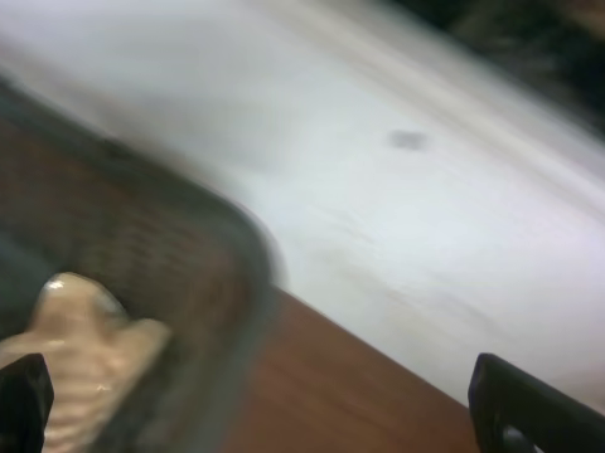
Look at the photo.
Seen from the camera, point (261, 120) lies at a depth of 41.1 cm.
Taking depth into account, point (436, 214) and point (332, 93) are 15.3 cm apart.
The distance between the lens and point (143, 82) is 43.7 cm.
